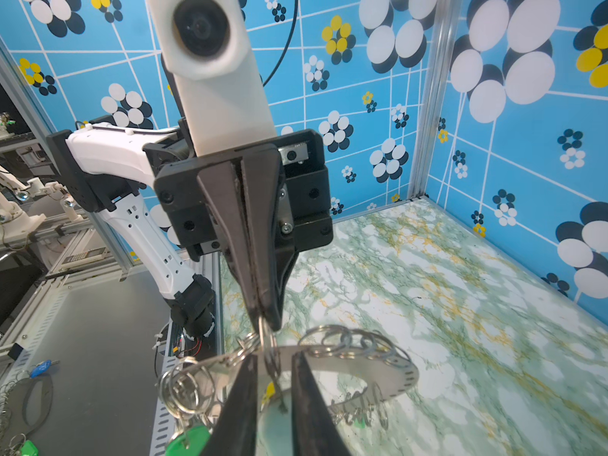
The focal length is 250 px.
Query: How far to the left or right of where the gripper is pointing is the green tag at (x=197, y=434) (cm)?
Result: Left by 1.7 cm
